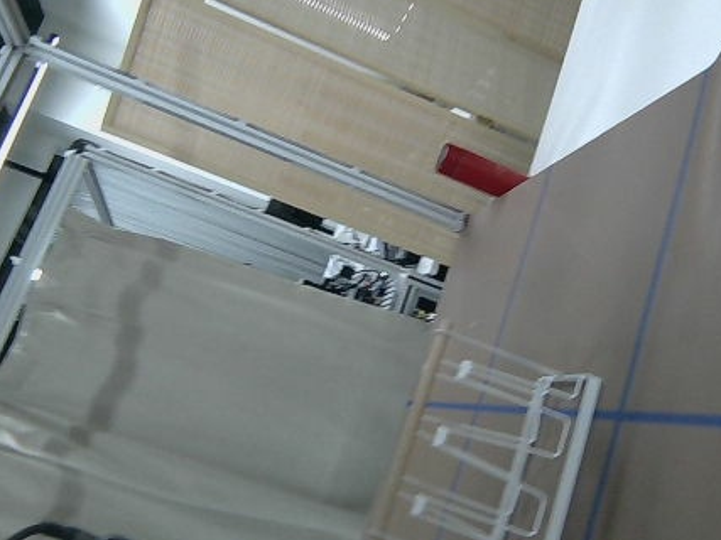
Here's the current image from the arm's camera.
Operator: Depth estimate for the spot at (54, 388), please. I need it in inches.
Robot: 71.3 in
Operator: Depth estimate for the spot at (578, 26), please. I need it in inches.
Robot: 60.6 in
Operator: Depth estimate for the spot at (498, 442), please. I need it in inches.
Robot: 40.5 in
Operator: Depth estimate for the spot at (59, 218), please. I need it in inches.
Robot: 74.6 in
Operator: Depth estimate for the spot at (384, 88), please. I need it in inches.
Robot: 73.9 in
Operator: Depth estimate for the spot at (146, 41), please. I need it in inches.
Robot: 71.4 in
